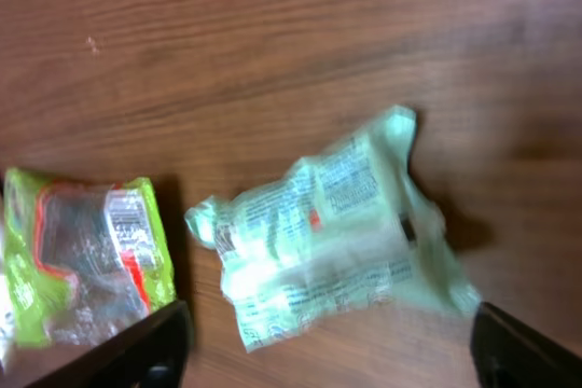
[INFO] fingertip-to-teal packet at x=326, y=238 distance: 5 cm
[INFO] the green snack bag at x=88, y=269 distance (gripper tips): 20 cm
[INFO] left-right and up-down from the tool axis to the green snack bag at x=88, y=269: left by 16 cm, down by 7 cm
